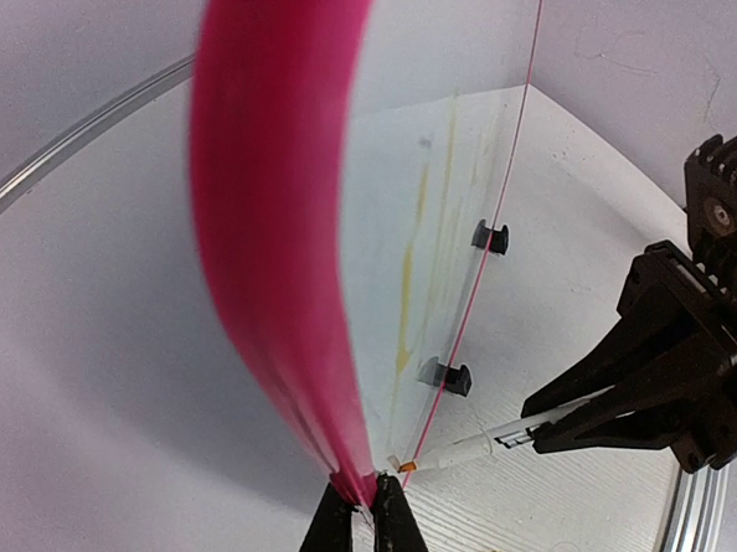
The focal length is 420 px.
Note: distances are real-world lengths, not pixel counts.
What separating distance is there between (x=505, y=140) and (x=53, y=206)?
518mm

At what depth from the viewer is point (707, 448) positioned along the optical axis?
13.7cm

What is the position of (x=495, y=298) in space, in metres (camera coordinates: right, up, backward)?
(0.118, -0.021, -0.379)

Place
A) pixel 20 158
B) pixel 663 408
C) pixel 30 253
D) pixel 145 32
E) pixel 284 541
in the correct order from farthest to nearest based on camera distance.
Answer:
1. pixel 145 32
2. pixel 20 158
3. pixel 30 253
4. pixel 284 541
5. pixel 663 408

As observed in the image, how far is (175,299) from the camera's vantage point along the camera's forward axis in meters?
0.300

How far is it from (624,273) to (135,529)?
554 mm

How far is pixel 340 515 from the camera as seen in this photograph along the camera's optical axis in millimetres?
73

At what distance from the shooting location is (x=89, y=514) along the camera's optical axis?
0.208 metres

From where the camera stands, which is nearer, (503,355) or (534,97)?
(503,355)

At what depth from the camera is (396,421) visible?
295 mm

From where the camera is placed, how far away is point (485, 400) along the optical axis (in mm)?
326

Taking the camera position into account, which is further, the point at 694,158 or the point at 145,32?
the point at 145,32

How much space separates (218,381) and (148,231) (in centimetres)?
14.3

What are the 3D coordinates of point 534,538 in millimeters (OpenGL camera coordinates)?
(133, -211, -276)

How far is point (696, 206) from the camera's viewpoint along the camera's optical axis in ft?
0.365

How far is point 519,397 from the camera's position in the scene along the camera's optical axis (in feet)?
1.101

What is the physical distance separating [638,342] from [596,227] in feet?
1.284

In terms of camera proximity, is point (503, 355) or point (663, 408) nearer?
point (663, 408)

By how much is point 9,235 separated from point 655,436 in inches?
18.79

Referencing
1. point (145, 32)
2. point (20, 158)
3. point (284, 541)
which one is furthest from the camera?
point (145, 32)

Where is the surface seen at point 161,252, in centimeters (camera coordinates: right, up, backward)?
(-16.8, 1.9, -31.5)

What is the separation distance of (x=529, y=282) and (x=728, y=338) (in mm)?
276

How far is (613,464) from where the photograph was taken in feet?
1.070
